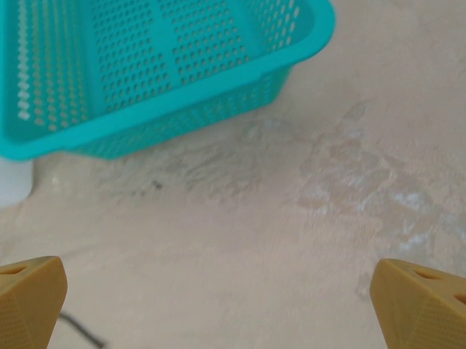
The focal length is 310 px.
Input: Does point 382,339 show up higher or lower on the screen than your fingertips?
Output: Lower
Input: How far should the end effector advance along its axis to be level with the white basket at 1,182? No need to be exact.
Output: Approximately 6 inches
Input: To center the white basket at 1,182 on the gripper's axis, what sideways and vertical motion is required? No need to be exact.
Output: 8 inches to the left, then 3 inches down
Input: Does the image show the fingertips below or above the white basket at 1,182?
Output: Below
